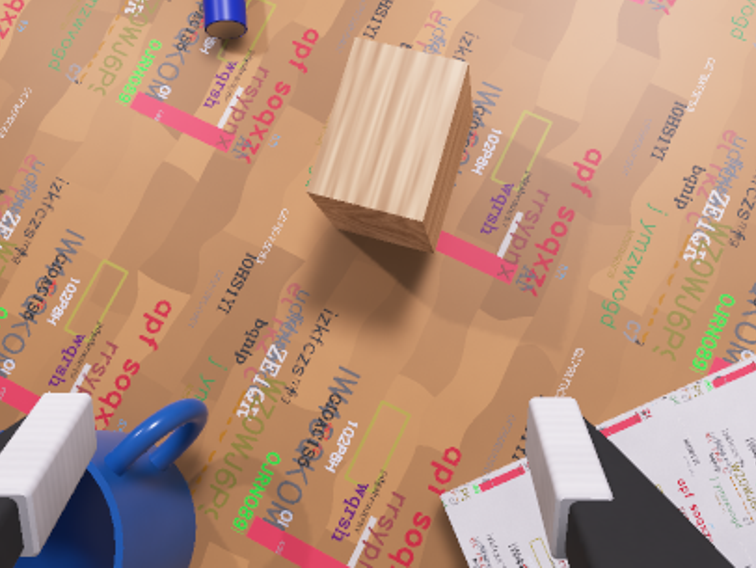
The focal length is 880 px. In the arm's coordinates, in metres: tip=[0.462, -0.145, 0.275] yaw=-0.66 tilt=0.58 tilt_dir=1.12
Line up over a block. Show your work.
Block: pixel (393, 144)
Spot straight below the gripper: (441, 431)
Gap right in the picture ≈ -0.016 m
Gap up in the picture ≈ 0.114 m
Picture right, in the arm's axes = (cos(yaw), sin(yaw)) = (cos(-0.66), sin(-0.66)) = (0.790, -0.613)
Picture up, in the arm's axes = (-sin(yaw), cos(yaw)) = (0.613, 0.790)
Move = gap right × picture right + gap up × picture up = -0.016 × (0.790, -0.613) + 0.114 × (0.613, 0.790) = (0.057, 0.100) m
Goal = tip + move = (0.462, -0.145) + (0.057, 0.100) = (0.519, -0.045) m
Length of the move = √(0.057² + 0.100²) = 0.115 m
Lined up to begin with (within 0.02 m)? 0.115 ≥ 0.02, so no
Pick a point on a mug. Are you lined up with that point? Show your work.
Mug: pixel (133, 498)
Spot straight below the gripper: (441, 431)
Gap right in the picture ≈ -0.115 m
Gap up in the picture ≈ -0.028 m
Picture right, in the arm's axes = (cos(yaw), sin(yaw)) = (cos(-0.66), sin(-0.66)) = (0.790, -0.613)
Picture up, in the arm's axes = (-sin(yaw), cos(yaw)) = (0.613, 0.790)
Move = gap right × picture right + gap up × picture up = -0.115 × (0.790, -0.613) + (-0.028) × (0.613, 0.790) = (-0.108, 0.048) m
Goal = tip + move = (0.462, -0.145) + (-0.108, 0.048) = (0.354, -0.097) m
Length of the move = √((-0.108)² + 0.048²) = 0.118 m
Lined up (within 0.02 m)? 0.118 ≥ 0.02, so no
